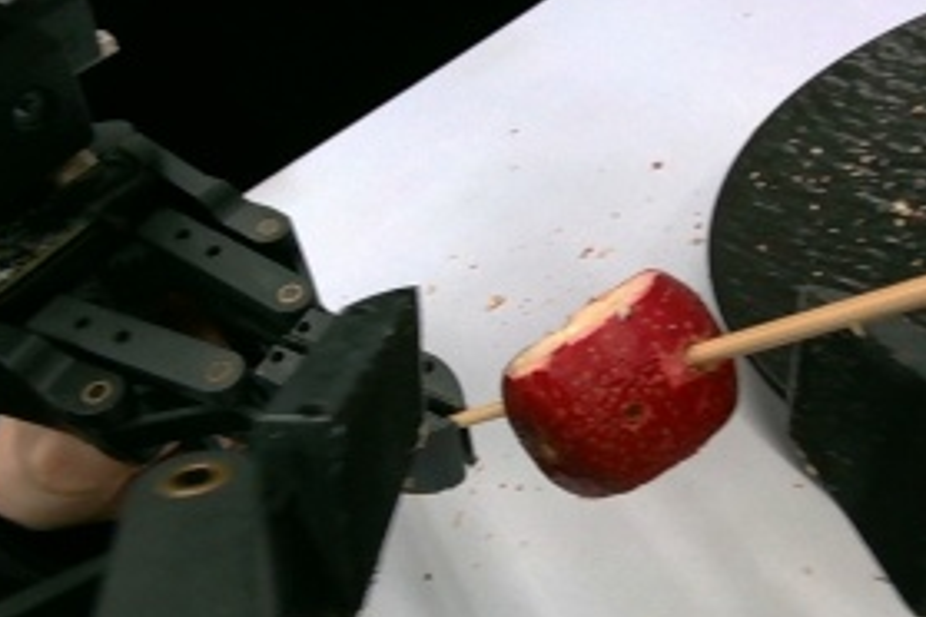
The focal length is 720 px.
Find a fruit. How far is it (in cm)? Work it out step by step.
Pixel: (615, 409)
Edges: (528, 453), (719, 326)
Span in pixels = √((719 - 528)² + (453 - 326)²) = 229 px
Physical span ≈ 2.9 cm
Depth = focal length · physical span / span in pixels = 720 · 2.9 / 229 = 9.1 cm
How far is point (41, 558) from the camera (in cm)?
21.3
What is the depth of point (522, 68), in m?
0.464
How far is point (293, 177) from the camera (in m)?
0.516
